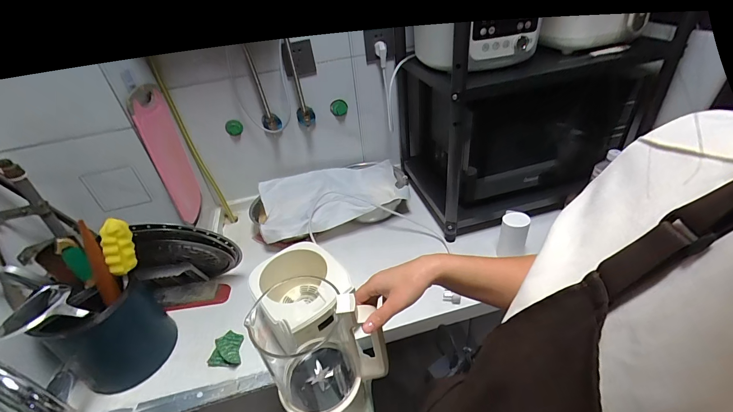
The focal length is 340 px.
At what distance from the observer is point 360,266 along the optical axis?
1007mm

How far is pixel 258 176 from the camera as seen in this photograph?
46.31 inches

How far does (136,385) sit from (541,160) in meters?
1.197

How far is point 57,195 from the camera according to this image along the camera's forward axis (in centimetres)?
72.7

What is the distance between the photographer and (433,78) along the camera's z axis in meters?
0.748

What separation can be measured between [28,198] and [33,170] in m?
0.095

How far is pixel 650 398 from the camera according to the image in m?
0.182

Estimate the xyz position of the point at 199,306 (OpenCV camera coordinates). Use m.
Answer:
(-0.407, 0.244, 0.827)

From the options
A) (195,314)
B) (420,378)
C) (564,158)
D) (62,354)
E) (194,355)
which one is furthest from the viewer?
(420,378)

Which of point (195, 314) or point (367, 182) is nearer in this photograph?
point (195, 314)

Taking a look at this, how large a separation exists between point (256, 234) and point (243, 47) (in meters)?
0.501

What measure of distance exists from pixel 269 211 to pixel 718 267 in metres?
0.969

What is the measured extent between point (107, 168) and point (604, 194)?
87.3 cm

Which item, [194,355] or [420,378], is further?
[420,378]

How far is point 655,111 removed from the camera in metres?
0.823

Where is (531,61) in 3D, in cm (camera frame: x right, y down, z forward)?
(34.8, -30.3, 71.4)

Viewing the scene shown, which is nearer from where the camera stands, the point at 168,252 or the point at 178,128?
the point at 168,252

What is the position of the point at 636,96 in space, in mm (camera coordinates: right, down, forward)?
(653, -266, 823)

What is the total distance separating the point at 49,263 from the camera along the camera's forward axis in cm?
60.1

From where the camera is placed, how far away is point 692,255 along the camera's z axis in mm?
189

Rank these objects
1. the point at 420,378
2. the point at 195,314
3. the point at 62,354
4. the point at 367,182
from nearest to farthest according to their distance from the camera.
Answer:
the point at 62,354
the point at 195,314
the point at 367,182
the point at 420,378

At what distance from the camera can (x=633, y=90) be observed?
0.812 m
